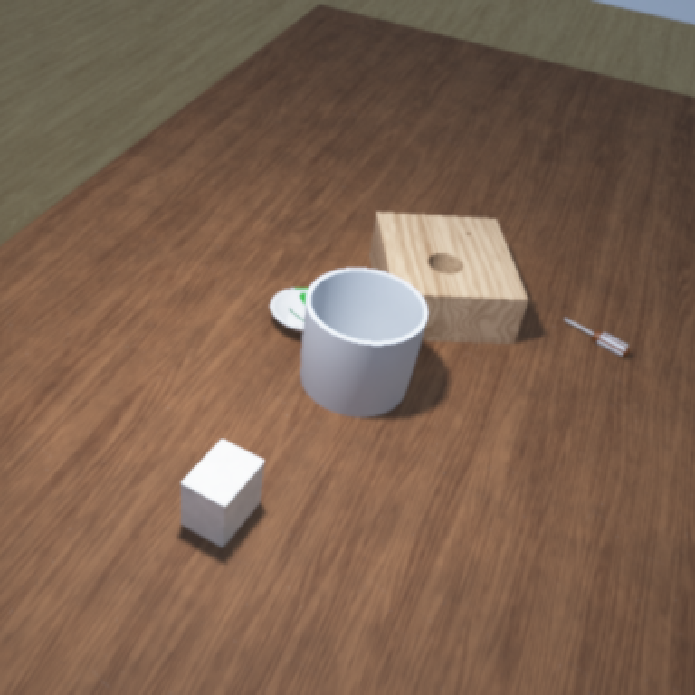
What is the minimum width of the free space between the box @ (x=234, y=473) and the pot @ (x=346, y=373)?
0.16 m
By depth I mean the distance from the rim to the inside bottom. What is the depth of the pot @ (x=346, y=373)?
0.11 m
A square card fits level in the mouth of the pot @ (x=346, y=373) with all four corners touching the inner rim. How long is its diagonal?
0.13 m
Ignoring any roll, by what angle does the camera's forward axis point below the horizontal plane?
40 deg
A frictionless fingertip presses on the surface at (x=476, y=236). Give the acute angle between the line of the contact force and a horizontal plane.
90 deg
